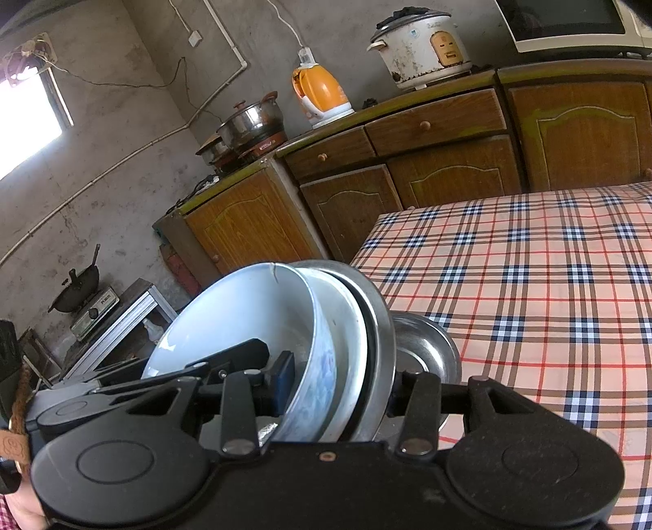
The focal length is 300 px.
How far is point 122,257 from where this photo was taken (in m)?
1.626

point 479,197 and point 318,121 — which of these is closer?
point 479,197

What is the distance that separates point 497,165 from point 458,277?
0.408 metres

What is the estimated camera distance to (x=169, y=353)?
0.154 m

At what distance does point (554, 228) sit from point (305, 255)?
2.976ft

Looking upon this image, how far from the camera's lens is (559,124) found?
0.447 m

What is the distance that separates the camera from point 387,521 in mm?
37

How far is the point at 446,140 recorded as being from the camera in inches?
24.80

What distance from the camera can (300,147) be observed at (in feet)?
3.003

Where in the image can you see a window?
(24, 118)

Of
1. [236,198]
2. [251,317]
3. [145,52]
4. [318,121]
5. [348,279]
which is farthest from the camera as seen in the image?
[145,52]

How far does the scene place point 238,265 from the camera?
116.1cm

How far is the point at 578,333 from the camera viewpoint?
248mm

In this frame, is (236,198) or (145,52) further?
(145,52)

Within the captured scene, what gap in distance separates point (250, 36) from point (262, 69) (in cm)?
20.3

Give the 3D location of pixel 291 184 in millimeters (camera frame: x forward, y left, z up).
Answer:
(1075, 129, 373)

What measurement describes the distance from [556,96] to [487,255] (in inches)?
16.74

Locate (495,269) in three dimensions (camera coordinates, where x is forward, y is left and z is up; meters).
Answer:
(0.392, -0.242, 0.024)
